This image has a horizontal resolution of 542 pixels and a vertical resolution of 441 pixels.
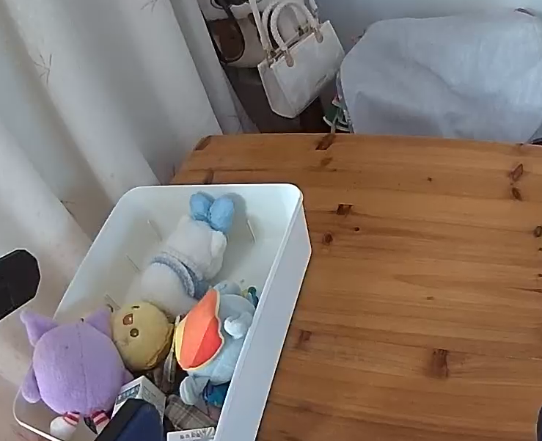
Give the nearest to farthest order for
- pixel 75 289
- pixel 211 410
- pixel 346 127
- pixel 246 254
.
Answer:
pixel 211 410 < pixel 75 289 < pixel 246 254 < pixel 346 127

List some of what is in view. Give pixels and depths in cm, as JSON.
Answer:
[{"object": "bin", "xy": [272, 347], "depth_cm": 40.5}]

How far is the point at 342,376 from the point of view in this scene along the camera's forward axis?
396mm

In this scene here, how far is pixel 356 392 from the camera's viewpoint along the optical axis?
38.1cm

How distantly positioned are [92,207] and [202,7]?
0.523 m

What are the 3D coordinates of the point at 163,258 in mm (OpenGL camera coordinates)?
(-115, -39, -474)

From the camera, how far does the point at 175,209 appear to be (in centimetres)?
54.6

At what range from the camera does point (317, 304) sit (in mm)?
460

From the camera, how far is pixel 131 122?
0.661 metres

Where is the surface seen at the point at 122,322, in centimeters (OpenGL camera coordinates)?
(-15.1, -9.8, -43.0)

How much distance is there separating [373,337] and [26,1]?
0.563 m

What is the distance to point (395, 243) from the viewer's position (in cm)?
48.6

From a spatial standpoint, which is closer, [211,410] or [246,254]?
[211,410]

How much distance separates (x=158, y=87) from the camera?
2.259 ft

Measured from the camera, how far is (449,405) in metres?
0.345

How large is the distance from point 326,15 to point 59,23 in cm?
87.3

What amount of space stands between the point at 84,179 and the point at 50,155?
0.235 feet

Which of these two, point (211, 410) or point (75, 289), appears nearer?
point (211, 410)
